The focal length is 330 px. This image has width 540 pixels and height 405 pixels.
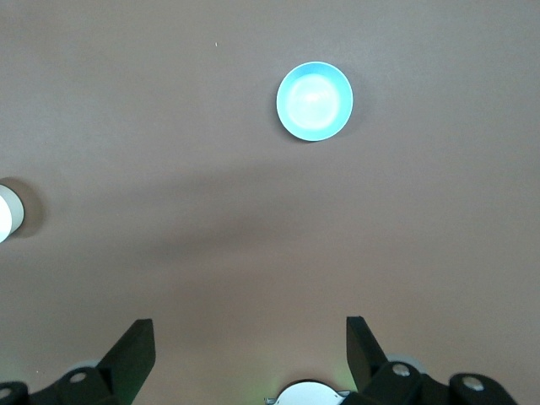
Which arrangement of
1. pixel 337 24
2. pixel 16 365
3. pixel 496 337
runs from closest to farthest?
pixel 337 24, pixel 496 337, pixel 16 365

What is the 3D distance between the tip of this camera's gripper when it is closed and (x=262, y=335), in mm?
548

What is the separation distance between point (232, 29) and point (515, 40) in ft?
1.470

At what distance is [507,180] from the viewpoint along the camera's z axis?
0.565 meters

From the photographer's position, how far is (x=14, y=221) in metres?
0.585

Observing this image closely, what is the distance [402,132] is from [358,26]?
18.7 centimetres

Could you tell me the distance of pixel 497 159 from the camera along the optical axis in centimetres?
55.7

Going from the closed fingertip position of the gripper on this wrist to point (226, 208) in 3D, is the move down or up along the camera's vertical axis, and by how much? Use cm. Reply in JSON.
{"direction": "up", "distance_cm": 5.1}

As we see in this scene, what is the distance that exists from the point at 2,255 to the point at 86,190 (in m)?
0.238

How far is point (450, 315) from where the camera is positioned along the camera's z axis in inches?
25.10

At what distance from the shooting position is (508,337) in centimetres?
64.5

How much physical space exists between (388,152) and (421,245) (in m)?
0.187

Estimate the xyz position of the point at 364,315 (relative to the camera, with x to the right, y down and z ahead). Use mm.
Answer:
(184, 223, 646)

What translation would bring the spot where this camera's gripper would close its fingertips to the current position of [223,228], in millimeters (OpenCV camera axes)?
(-81, -14, 449)

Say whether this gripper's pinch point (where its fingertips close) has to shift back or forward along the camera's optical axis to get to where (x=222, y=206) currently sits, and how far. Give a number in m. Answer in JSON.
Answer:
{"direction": "forward", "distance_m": 0.438}

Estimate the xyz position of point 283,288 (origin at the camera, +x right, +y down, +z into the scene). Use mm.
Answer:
(23, 165, 639)

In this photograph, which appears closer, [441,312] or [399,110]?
[399,110]

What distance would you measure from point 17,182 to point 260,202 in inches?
18.07

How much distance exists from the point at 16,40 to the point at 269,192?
19.53 inches

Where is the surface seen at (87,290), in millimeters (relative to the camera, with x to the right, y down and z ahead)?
(-377, 177, 662)

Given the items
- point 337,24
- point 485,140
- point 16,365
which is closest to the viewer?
point 337,24

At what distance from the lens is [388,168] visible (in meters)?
0.570

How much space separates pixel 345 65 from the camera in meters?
0.530

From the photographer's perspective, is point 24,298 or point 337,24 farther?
point 24,298

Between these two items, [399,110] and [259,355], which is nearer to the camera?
[399,110]

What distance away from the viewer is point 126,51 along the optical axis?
540mm

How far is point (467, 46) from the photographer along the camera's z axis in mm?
515
